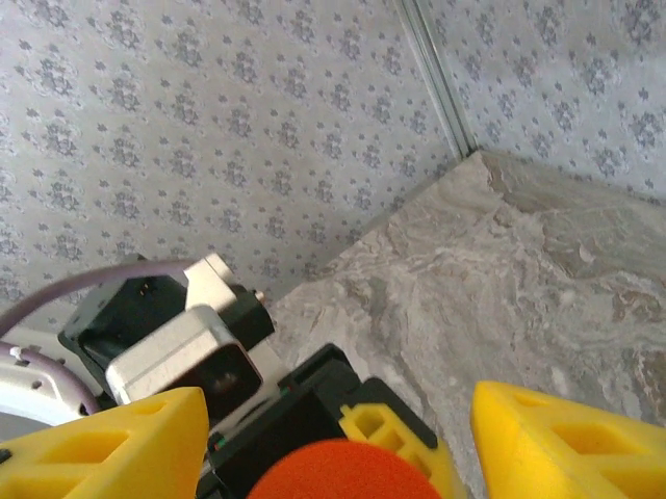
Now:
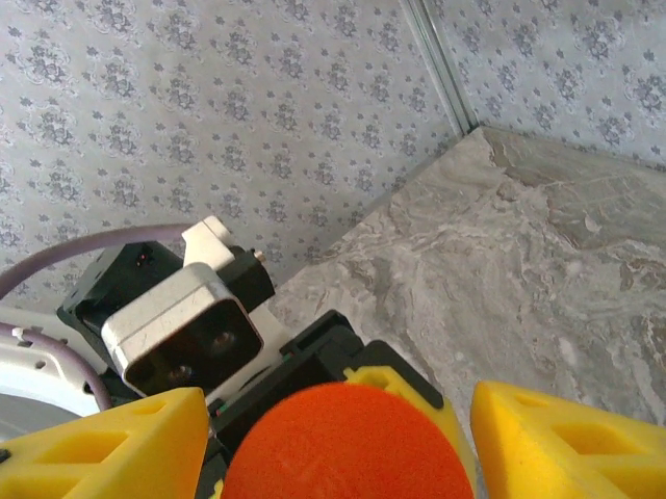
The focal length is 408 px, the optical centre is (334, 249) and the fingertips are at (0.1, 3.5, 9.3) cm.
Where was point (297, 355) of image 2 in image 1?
[294, 389]
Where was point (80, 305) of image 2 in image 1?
[83, 333]
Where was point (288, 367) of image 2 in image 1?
[286, 402]
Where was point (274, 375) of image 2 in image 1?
[272, 410]
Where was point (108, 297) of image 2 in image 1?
[111, 326]
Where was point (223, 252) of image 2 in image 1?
[225, 292]
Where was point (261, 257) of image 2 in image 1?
[263, 298]
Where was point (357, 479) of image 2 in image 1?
out of view
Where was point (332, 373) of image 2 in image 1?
[329, 410]
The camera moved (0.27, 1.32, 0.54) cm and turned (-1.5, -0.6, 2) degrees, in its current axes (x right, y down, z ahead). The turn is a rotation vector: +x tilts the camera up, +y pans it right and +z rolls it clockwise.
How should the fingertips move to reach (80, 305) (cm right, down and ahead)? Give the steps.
Match in image 1: (83, 333)
Lens distortion: small
With the camera's turn undone = (83, 333) rotated by (1.5, 0.6, -2) degrees = (93, 330)
Parallax in y = 330 - 305 = 25 px
Pixels from centre = 330 - 249 = 81 px
Depth = (focal length * move down - pixels from centre * move ahead) / parallax = (408 * 1.32 - 81 * 0.54) / 25 = (538.56 - 43.74) / 25 = 494.82 / 25 = 19.8 cm
Right of the camera ~ -12.5 cm
Down from the camera ~ 2.7 cm
Offset = (right, down, depth) - fingertips = (-12.5, 2.7, 19.8) - (0.1, 3.5, 9.3) = (-12.6, -0.8, 10.5) cm
Between the fingers? no
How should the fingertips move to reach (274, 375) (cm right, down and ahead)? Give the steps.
Match in image 1: (272, 410)
Lens distortion: small
With the camera's turn undone = (272, 410) rotated by (1.5, 0.6, -2) degrees = (282, 400)
Parallax in y = 400 - 375 = 25 px
Pixels from centre = 400 - 249 = 151 px
Depth = (focal length * move down - pixels from centre * move ahead) / parallax = (408 * 1.32 - 151 * 0.54) / 25 = (538.56 - 81.54) / 25 = 457.02 / 25 = 18.3 cm
Right of the camera = (x - centre x) * depth / focal length = (274 - 334) * 18.3 / 408 = -2.7 cm
Down from the camera = (y - centre y) * depth / focal length = (375 - 249) * 18.3 / 408 = 5.7 cm
Offset = (right, down, depth) - fingertips = (-2.7, 5.7, 18.3) - (0.1, 3.5, 9.3) = (-2.8, 2.2, 9.0) cm
Between the fingers? no
